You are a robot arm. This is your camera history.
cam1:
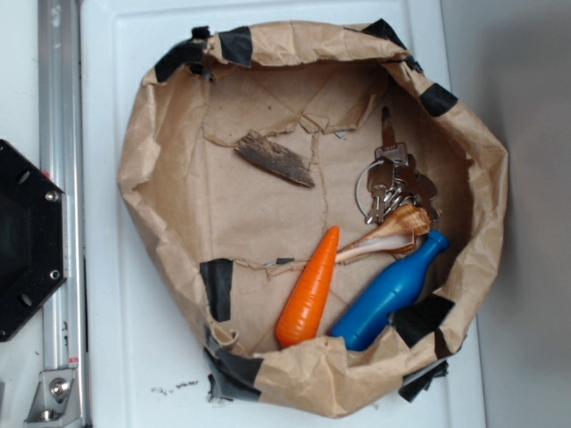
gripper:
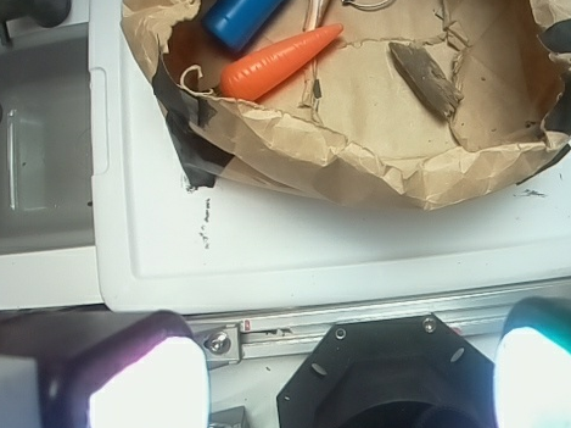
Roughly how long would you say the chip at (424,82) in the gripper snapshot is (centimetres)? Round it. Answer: 7 cm.
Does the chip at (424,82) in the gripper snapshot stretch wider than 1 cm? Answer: Yep.
